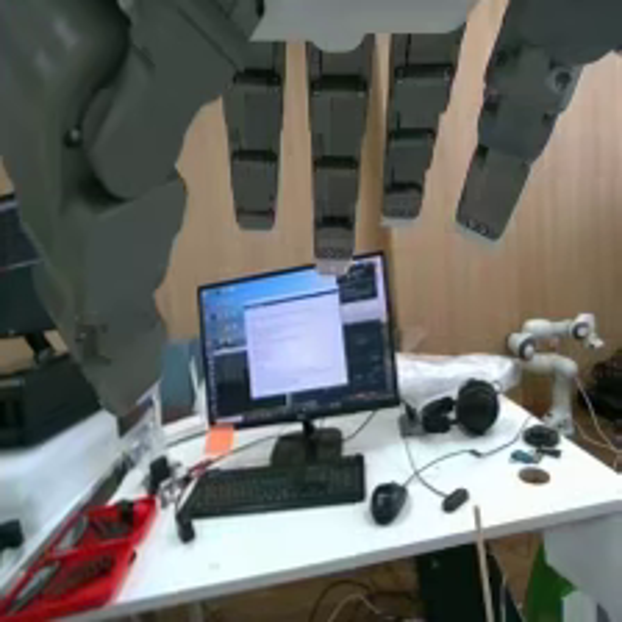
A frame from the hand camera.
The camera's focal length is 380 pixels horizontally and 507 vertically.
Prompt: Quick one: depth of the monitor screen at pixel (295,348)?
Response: 1070 millimeters.

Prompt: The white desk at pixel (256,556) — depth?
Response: 738 millimeters.

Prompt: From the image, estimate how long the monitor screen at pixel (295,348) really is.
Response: 526 millimeters.

